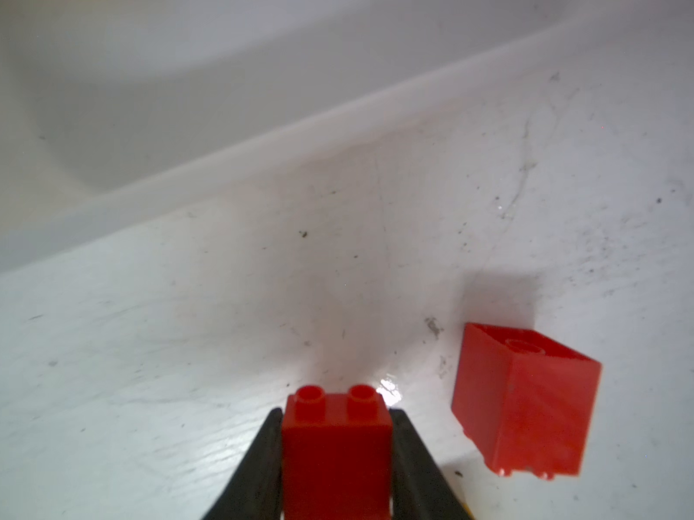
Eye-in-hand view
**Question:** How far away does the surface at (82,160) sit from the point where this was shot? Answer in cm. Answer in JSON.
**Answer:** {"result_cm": 9.9}

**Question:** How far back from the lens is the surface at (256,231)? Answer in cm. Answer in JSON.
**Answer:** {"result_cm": 11.3}

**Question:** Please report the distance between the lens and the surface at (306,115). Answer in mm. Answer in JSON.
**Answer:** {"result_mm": 108}

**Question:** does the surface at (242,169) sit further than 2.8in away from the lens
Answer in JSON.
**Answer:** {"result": true}

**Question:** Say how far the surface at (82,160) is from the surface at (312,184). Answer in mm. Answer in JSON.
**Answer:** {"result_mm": 82}

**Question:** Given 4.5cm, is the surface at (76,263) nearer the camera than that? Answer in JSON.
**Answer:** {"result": false}

